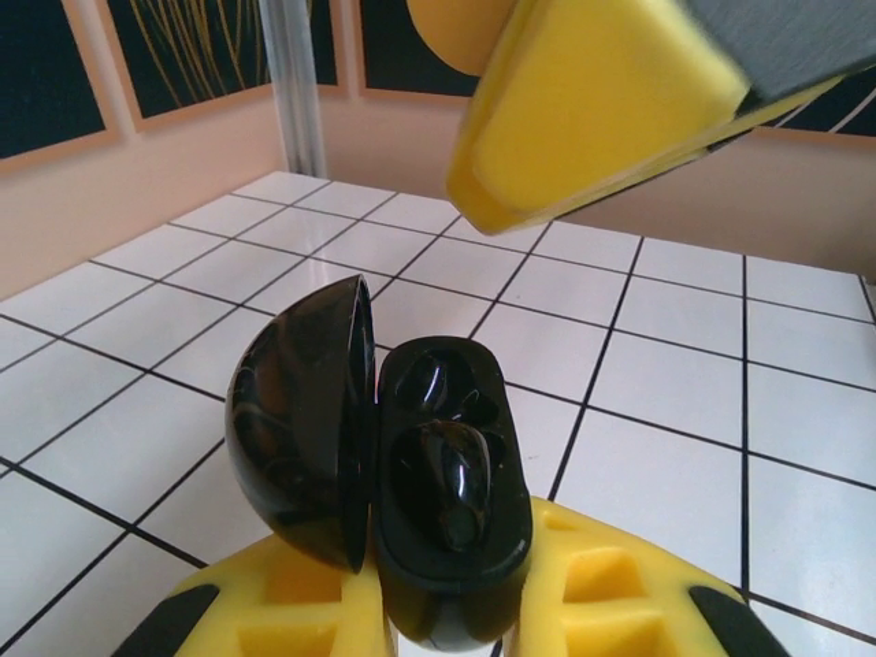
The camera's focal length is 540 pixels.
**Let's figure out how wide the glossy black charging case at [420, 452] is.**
around 47 mm

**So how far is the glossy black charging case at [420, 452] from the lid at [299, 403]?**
around 16 mm

